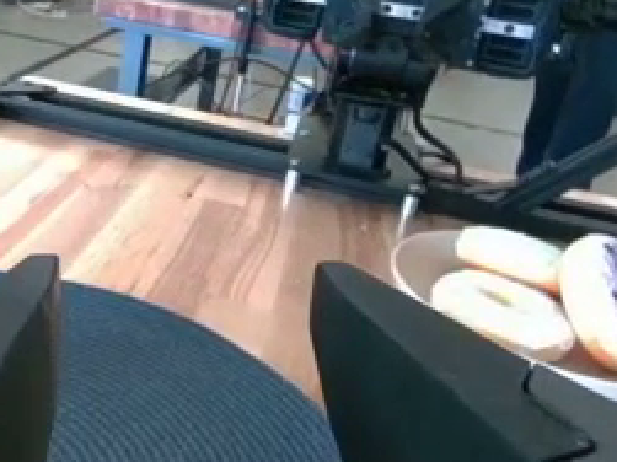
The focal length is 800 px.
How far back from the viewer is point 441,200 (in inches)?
30.92

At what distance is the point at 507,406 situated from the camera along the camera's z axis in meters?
0.073

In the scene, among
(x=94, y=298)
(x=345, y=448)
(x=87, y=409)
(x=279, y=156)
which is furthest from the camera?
(x=279, y=156)

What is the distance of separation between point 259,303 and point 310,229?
15.3 cm

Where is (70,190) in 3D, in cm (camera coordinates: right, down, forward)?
(-19.9, -3.3, 64.3)

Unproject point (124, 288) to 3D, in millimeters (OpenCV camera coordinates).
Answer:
(-121, 38, 514)

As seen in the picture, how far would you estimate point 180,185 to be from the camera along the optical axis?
711 millimetres

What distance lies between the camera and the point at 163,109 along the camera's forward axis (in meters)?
0.879

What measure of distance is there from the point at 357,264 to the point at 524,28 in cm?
20.4

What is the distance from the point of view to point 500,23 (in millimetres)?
569

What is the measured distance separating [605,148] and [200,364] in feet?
1.533

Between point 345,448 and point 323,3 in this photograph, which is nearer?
point 345,448

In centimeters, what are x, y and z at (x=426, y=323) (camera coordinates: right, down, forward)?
(1.2, 0.9, 8.9)

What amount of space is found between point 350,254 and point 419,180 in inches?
7.04

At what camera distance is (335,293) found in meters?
0.100

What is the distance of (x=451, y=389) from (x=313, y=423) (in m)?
0.354

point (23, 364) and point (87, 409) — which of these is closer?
point (23, 364)

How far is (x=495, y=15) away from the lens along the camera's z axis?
1.864ft

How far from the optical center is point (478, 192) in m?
0.794

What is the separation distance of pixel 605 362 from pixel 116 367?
296mm

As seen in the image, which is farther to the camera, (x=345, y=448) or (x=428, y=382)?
(x=345, y=448)

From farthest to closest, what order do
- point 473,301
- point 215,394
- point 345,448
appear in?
point 473,301 → point 215,394 → point 345,448

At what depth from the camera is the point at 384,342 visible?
87 mm
